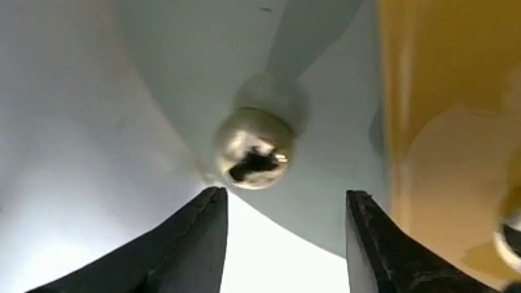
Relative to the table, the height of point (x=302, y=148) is 7.3 cm.
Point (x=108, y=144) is 0.0 cm above the table.
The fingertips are 7.1 cm off the table.
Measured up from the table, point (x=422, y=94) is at 10.6 cm.
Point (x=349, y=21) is 9.0 cm above the table.
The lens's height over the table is 12.0 cm.
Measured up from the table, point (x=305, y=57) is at 7.9 cm.
